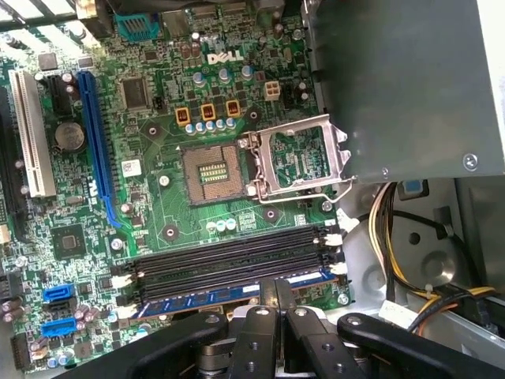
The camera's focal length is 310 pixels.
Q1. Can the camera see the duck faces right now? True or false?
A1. False

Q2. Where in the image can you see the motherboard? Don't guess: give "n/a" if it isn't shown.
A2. (157,238)

